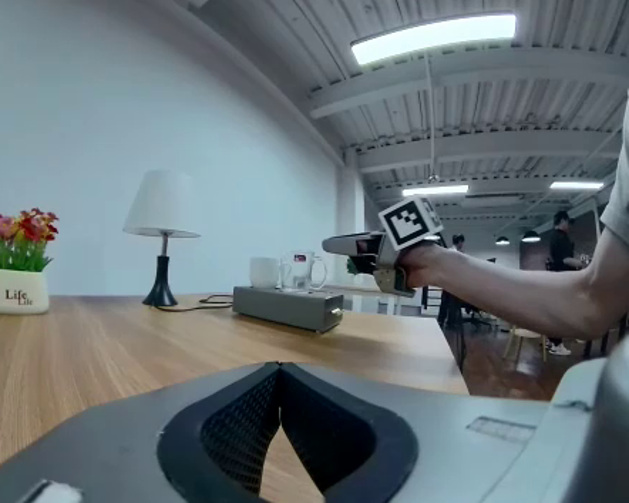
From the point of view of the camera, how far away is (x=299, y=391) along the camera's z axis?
0.09 m

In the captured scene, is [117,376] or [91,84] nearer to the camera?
[117,376]

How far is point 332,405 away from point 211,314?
1.518 ft

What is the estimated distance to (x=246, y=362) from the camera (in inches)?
9.15

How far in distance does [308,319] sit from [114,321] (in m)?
0.36

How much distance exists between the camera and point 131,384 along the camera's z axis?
5.28 inches

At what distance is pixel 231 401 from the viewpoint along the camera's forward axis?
6.1cm

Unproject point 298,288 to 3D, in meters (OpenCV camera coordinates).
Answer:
(-0.034, 0.080, 0.459)

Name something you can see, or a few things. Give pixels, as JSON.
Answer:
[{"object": "flower pot", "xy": [17, 282]}]

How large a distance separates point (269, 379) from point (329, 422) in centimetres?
3.4

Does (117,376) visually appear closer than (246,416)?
No

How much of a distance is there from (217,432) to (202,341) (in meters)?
0.27

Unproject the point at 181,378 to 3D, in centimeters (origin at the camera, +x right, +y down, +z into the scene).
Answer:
(-12.4, 12.7, 16.6)

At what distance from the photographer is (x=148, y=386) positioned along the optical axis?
13.9cm

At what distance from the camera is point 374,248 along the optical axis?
0.37 m

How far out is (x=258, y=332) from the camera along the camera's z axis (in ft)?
1.18

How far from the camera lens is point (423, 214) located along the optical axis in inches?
12.44
